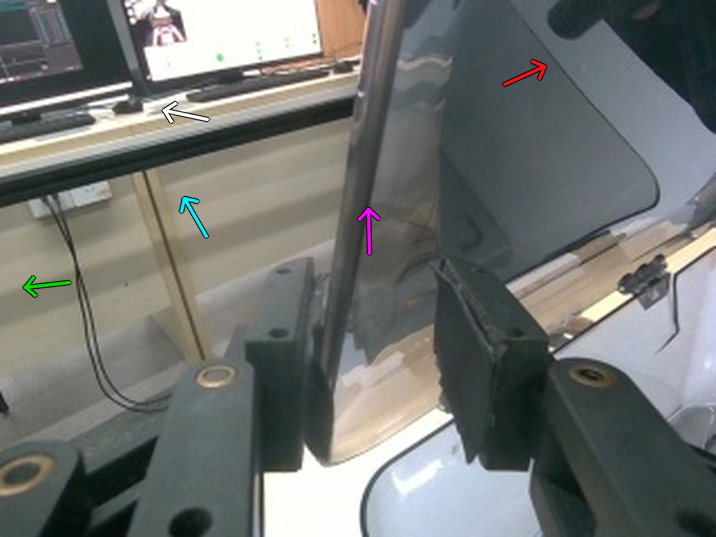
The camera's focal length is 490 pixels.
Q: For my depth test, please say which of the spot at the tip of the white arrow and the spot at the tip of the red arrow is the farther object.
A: the spot at the tip of the white arrow
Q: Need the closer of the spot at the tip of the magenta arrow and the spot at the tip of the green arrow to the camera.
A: the spot at the tip of the magenta arrow
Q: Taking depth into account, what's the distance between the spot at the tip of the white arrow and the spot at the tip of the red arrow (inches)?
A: approx. 51.7 inches
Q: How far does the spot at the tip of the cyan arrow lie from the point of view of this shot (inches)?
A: approx. 49.4 inches
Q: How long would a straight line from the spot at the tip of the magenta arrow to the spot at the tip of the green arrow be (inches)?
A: approx. 49.2 inches
